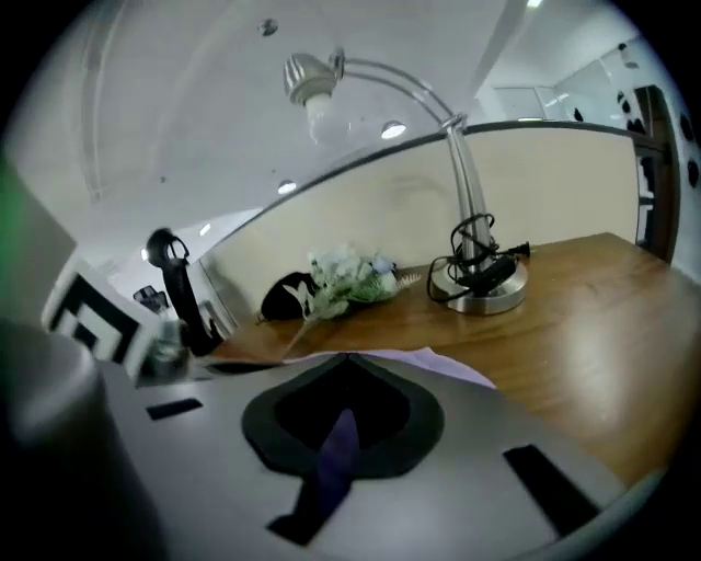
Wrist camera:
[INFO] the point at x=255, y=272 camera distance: 57.0 cm
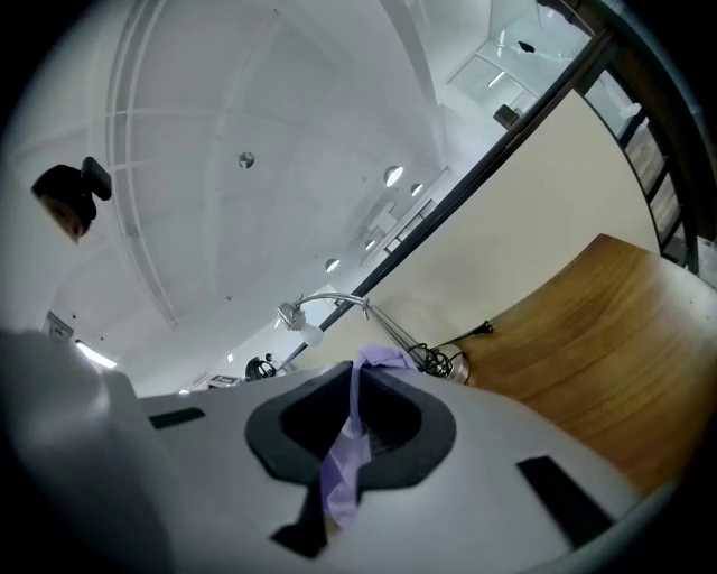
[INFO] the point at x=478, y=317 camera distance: 34.9 cm
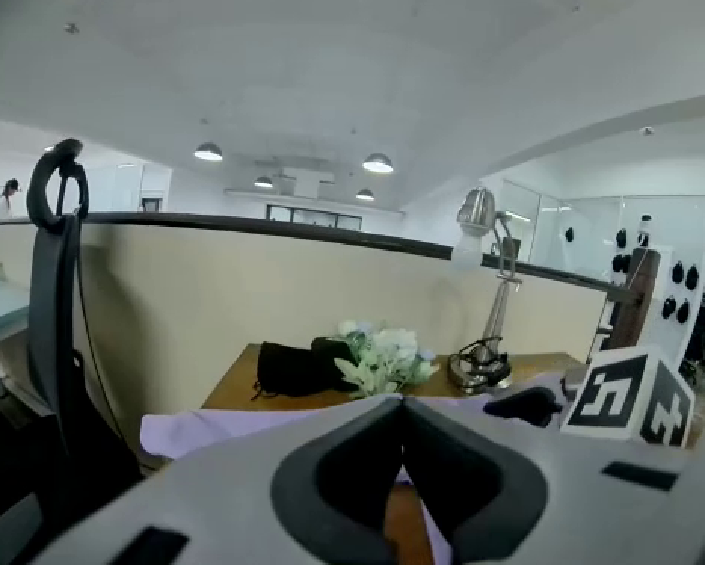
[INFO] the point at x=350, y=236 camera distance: 51.1 cm
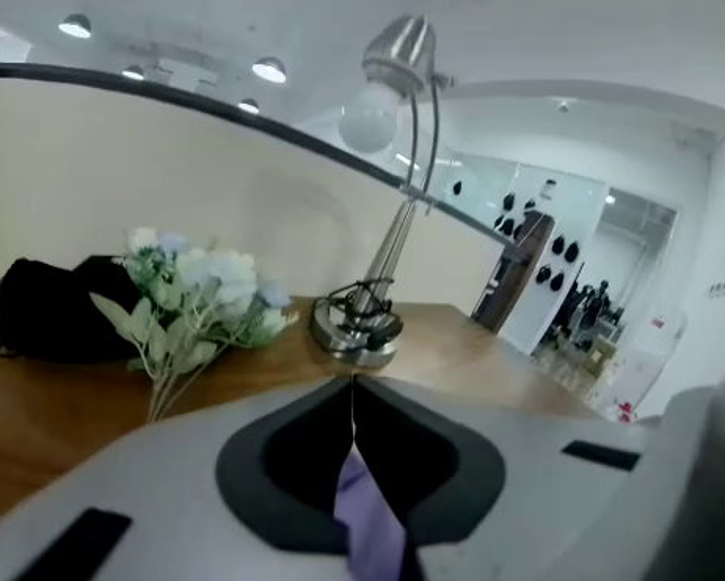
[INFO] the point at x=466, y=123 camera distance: 329.4 cm
